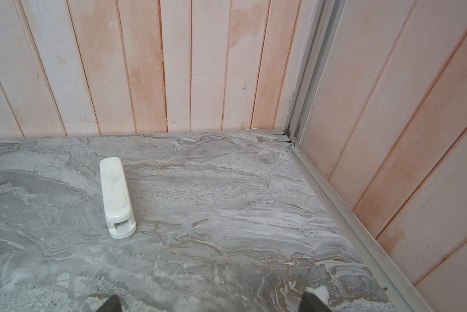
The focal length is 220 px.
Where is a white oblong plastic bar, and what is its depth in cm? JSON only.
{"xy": [116, 199], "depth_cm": 25.8}
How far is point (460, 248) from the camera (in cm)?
24.2
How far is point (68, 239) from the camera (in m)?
0.262
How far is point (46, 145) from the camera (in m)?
0.402
